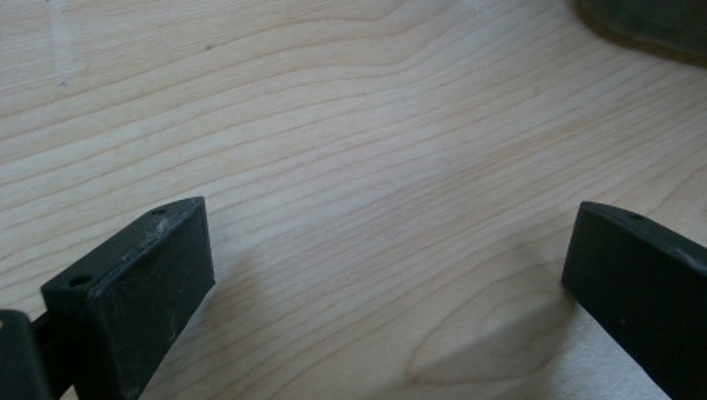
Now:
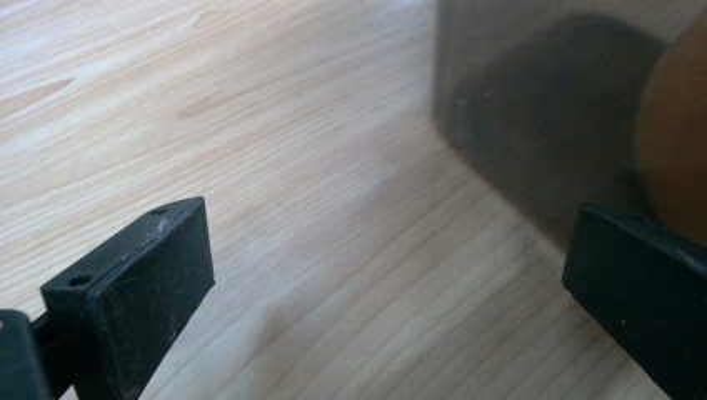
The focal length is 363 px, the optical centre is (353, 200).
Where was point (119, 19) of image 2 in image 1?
out of view
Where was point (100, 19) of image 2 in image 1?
out of view
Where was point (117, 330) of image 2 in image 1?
on the gripper
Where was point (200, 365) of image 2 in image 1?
out of view
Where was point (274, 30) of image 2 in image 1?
out of view
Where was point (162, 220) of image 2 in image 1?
on the gripper
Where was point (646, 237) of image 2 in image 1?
on the gripper
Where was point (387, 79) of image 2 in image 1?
out of view
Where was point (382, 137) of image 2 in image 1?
out of view
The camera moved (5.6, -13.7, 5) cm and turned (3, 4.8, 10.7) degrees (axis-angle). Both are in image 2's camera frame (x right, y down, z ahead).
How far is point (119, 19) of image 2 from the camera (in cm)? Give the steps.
Match in image 1: out of view, so can't triangulate
Estimated depth ≈ 19.8 cm
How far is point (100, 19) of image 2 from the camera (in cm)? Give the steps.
Match in image 1: out of view, so can't triangulate
Estimated depth ≈ 19.9 cm
